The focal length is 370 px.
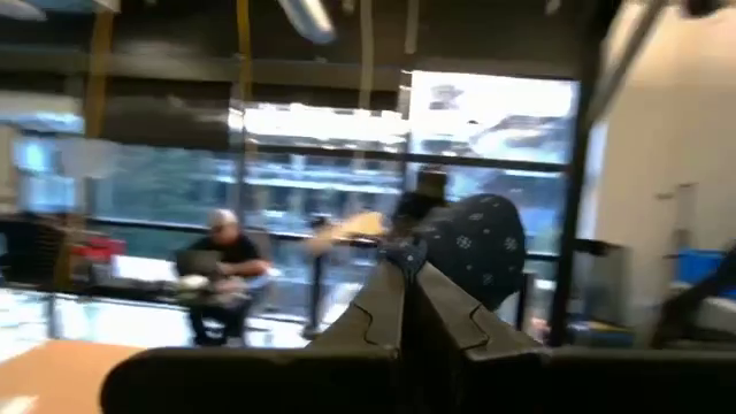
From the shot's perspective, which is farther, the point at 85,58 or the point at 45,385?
the point at 85,58

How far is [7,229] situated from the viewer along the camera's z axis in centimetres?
231.3

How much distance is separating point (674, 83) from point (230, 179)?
320.3 centimetres

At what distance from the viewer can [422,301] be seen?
8.2 centimetres

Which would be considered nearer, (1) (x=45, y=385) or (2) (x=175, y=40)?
(1) (x=45, y=385)

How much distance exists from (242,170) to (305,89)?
809mm

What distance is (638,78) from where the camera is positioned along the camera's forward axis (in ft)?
8.076

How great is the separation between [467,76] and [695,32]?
1.441 metres

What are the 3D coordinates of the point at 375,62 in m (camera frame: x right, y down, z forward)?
(0.033, -1.140, 2.867)

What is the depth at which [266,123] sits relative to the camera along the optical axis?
9.552 feet

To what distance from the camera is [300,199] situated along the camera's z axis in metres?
2.942

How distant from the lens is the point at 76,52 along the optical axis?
2742 millimetres

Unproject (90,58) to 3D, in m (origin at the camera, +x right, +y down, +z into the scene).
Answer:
(-2.102, -1.140, 2.754)

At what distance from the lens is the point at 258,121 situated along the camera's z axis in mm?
2909

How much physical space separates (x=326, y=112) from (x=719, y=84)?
8.734 feet

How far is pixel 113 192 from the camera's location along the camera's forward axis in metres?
2.880

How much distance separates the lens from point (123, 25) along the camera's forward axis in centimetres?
280.3

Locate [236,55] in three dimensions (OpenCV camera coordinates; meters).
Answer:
(-1.033, -1.184, 2.835)

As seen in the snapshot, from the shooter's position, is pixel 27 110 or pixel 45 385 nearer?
pixel 45 385

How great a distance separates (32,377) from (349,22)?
2773 millimetres

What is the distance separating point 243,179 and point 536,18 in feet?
8.386
